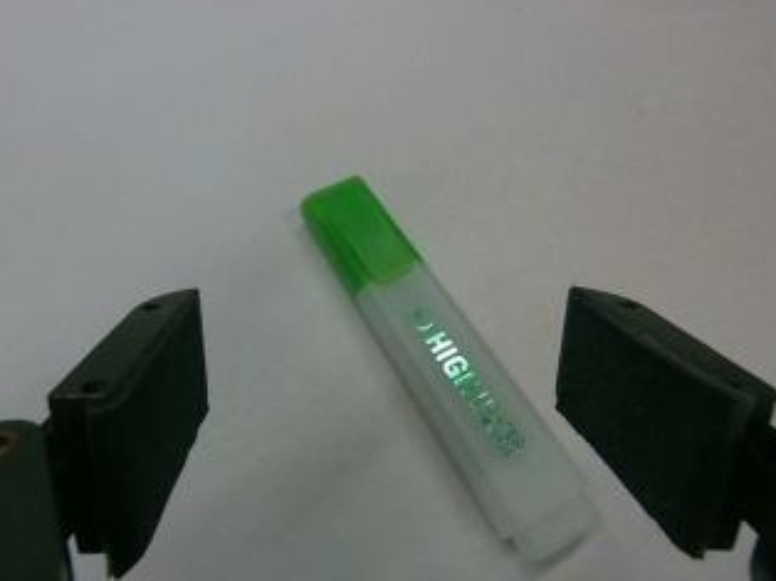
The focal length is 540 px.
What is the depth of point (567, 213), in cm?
19.5
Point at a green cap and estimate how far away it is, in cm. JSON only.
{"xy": [362, 238], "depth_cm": 17.5}
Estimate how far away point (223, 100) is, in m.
0.231
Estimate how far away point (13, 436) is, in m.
0.066
